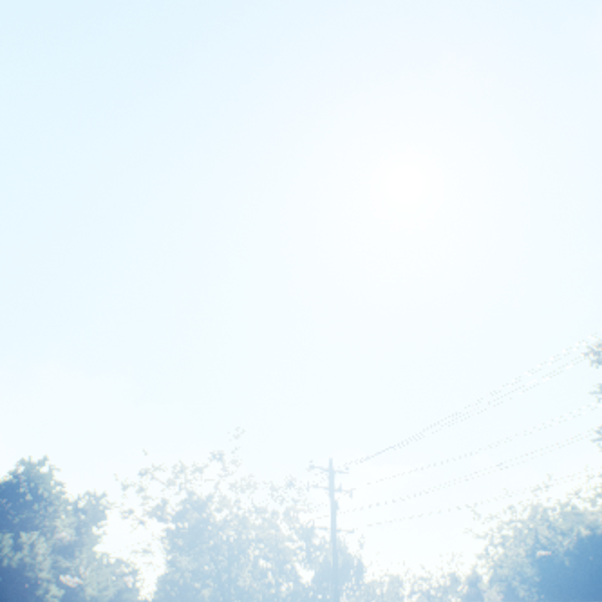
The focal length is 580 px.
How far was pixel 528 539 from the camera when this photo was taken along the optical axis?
6051 centimetres

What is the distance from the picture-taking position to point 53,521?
6641 cm

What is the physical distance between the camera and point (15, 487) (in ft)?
212

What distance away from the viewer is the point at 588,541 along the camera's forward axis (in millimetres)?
61293

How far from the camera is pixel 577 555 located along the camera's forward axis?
56.9 meters

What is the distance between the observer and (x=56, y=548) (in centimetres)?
6624

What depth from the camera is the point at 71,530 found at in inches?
2635
